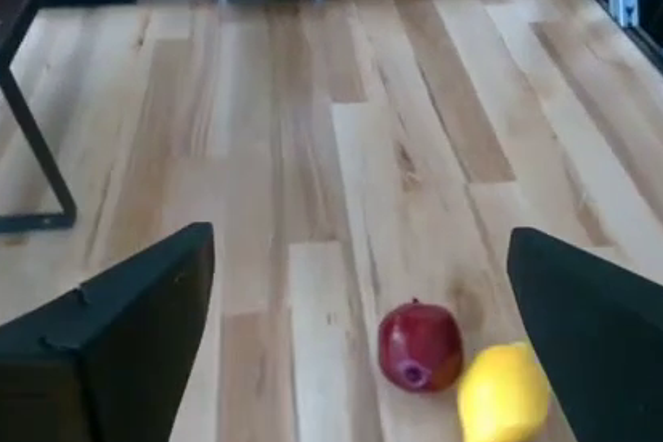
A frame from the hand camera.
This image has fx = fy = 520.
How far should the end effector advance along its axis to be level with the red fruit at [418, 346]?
Approximately 12.2 centimeters.
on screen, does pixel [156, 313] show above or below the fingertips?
Below.
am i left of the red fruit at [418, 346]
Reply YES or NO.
YES
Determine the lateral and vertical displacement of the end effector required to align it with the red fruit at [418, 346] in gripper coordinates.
4.0 centimeters to the right / 12.0 centimeters down.
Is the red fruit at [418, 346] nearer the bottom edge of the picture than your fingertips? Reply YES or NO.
YES.
